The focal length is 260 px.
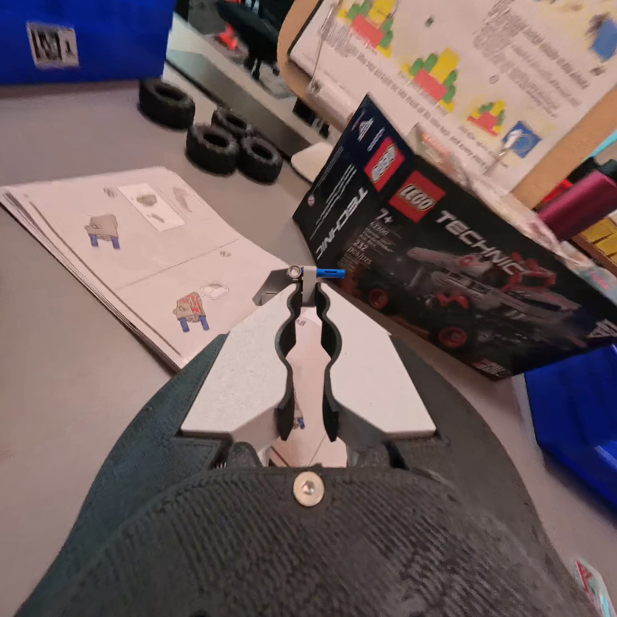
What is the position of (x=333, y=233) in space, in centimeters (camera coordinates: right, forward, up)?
(2.5, 25.9, 7.5)

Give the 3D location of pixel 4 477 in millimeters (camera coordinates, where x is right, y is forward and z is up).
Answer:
(-132, 112, -73)

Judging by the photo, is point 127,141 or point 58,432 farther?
point 127,141

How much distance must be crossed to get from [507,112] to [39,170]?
427mm

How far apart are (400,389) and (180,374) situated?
0.065 meters

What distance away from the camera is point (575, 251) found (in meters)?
0.243

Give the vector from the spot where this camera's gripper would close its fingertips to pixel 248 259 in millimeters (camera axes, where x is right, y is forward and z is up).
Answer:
(-53, 78, 30)

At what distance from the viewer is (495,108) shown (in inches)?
10.59

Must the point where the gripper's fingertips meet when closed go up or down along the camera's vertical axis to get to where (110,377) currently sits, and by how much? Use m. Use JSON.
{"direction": "down", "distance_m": 0.054}

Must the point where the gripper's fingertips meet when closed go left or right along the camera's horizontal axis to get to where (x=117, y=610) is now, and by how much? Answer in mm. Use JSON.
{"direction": "left", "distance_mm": 27}

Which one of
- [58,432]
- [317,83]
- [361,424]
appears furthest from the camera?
[317,83]

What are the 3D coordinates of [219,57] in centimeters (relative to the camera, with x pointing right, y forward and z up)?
(-16.4, 47.5, 46.2)

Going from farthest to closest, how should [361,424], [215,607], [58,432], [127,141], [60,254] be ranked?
[127,141]
[60,254]
[58,432]
[361,424]
[215,607]

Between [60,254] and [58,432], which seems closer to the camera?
[58,432]

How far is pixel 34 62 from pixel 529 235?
0.436m

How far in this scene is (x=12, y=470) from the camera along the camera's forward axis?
114mm

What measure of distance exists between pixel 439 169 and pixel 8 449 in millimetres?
288

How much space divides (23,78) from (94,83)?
0.222 ft

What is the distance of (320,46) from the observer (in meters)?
0.278

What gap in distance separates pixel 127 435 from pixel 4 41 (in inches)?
13.05

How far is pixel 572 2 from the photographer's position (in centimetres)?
23.8

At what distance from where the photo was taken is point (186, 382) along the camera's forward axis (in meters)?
0.076

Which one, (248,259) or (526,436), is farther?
(526,436)

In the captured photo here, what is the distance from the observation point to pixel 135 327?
0.162 metres

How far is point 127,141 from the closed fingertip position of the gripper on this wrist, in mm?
252

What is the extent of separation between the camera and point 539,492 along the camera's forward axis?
0.261m

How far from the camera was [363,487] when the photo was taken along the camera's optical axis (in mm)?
50
